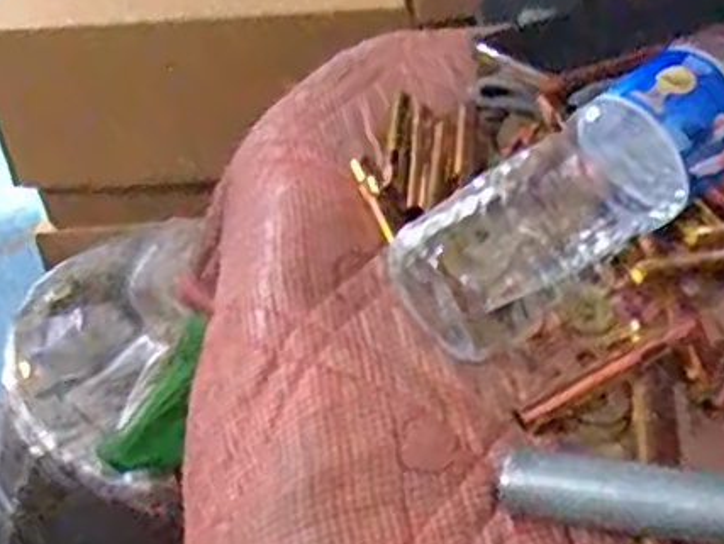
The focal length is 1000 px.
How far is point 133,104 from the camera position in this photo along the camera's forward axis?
0.88 m

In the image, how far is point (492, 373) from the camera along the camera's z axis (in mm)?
409

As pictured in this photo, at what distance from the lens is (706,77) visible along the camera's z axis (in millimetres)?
421

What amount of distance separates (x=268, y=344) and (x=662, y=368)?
163 millimetres

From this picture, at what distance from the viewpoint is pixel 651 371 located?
39.9 cm

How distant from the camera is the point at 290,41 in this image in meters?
0.86

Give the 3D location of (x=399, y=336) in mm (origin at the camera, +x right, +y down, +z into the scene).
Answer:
(16, 27, 425)

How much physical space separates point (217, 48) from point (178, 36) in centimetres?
3.4

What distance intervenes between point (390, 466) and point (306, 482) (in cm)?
3.2

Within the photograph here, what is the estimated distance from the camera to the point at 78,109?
2.887 ft

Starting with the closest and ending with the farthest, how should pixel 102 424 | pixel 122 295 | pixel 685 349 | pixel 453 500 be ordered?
1. pixel 453 500
2. pixel 685 349
3. pixel 102 424
4. pixel 122 295

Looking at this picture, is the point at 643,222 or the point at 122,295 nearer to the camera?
the point at 643,222

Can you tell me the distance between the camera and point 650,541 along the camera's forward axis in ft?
1.14

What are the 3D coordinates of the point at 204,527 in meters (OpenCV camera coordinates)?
(-0.063, 0.103, 0.407)

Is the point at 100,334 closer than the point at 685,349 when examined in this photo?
No

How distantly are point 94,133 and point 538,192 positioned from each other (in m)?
0.56

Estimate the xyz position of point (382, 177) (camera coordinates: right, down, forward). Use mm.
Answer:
(10, -47, 497)

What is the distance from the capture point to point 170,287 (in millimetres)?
896

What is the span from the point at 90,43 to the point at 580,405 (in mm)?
606

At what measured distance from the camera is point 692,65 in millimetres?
426

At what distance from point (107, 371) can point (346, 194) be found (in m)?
0.44

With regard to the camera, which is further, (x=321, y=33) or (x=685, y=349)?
(x=321, y=33)

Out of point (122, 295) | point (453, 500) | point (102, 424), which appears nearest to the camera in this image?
point (453, 500)
